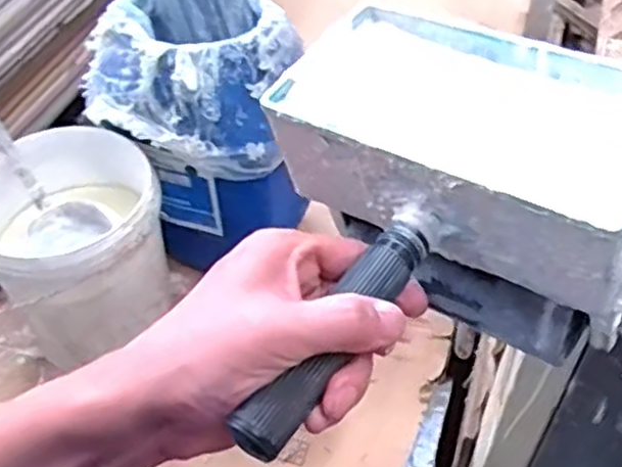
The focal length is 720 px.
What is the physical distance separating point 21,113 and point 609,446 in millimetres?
1782

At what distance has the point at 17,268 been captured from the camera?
1171 millimetres

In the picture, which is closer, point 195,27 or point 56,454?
point 56,454

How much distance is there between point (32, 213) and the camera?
1367 mm

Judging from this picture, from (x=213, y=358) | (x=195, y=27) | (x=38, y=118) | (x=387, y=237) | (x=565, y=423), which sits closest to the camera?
(x=213, y=358)

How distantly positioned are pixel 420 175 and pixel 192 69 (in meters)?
0.946

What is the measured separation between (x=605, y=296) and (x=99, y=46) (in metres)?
1.193

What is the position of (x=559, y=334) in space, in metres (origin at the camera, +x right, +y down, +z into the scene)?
(0.136, 0.055, 0.389)

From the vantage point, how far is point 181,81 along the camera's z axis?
1.195m

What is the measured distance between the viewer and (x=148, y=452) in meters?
0.319

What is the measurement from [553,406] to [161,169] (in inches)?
33.89

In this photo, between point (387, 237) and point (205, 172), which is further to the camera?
point (205, 172)

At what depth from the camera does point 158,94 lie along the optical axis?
1.231 meters

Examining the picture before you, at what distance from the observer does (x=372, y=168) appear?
0.348 m

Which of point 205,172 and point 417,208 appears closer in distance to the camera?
point 417,208

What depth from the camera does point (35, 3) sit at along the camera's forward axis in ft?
6.178

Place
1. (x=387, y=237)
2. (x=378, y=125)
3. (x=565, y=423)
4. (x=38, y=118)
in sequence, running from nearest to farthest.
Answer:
(x=387, y=237) < (x=378, y=125) < (x=565, y=423) < (x=38, y=118)

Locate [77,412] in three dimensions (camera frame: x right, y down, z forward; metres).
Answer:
(-0.096, 0.073, 0.302)

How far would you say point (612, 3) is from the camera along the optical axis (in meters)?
0.795

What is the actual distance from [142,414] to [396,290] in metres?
0.123

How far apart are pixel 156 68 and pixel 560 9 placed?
3.278 ft

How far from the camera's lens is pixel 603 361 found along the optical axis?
0.632 m

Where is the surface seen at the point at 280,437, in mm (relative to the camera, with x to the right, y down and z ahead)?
(-12, 81, 288)
